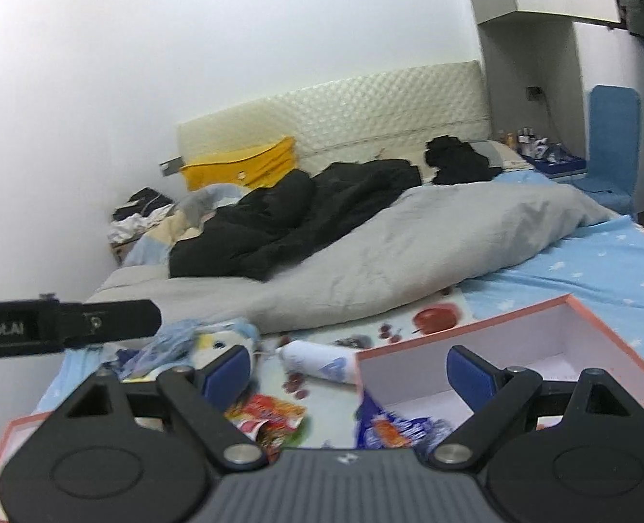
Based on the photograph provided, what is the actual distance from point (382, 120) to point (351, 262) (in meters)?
1.348

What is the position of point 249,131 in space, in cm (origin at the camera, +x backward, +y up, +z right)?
(-187.6, 72.2, -41.0)

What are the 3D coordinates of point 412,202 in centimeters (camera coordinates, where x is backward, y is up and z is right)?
(-92.0, 15.7, 23.8)

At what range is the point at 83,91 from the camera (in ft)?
5.260

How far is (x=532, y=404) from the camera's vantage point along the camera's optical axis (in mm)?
74

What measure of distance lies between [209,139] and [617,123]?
2.185 metres

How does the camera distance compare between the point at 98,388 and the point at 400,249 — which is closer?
the point at 98,388

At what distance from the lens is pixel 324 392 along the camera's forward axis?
56.1 centimetres

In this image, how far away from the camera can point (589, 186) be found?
1392 millimetres

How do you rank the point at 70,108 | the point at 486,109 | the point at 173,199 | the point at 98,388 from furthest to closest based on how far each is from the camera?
the point at 173,199
the point at 486,109
the point at 70,108
the point at 98,388

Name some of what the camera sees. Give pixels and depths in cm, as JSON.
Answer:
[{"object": "red snack packet", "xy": [271, 411], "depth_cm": 50.7}, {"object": "orange-rimmed white box", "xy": [606, 348], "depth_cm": 34.9}, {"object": "white bottle", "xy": [319, 360], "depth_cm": 57.0}, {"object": "blue snack bag", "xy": [401, 430], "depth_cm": 37.1}]

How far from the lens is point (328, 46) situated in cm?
176.0

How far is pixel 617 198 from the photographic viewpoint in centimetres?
123.1

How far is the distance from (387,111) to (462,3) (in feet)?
2.879

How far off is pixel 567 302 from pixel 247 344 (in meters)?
0.539

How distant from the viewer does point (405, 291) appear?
26.89 inches

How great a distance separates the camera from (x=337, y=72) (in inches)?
71.71

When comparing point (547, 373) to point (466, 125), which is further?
point (466, 125)
